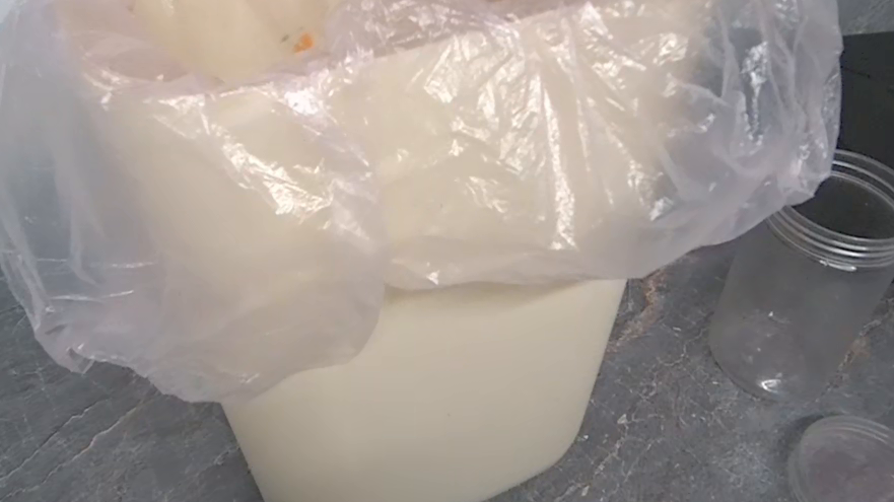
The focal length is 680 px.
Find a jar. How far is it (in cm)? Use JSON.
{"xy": [812, 272], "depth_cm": 32.0}
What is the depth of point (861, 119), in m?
0.45
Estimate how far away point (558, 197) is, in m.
0.17
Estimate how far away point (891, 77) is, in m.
0.48
